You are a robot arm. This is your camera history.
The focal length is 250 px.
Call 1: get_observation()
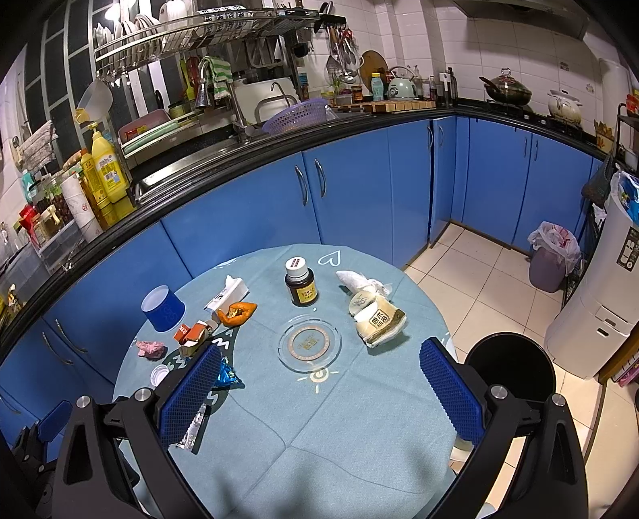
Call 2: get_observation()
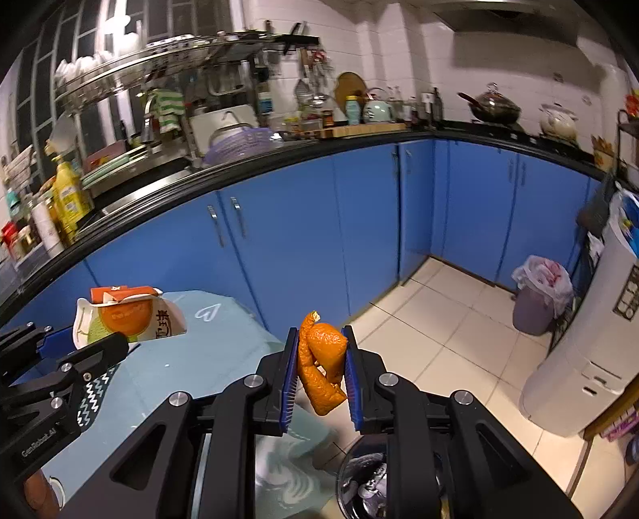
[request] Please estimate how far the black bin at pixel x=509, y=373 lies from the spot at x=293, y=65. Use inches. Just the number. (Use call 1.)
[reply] 55.5
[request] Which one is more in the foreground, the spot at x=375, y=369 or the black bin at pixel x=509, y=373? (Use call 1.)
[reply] spot at x=375, y=369
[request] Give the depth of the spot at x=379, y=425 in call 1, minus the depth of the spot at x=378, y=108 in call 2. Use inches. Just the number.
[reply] -38.5
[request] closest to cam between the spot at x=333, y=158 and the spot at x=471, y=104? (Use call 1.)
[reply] spot at x=333, y=158
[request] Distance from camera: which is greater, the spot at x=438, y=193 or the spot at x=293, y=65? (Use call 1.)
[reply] spot at x=438, y=193
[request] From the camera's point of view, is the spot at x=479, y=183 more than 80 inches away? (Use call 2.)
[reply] No.
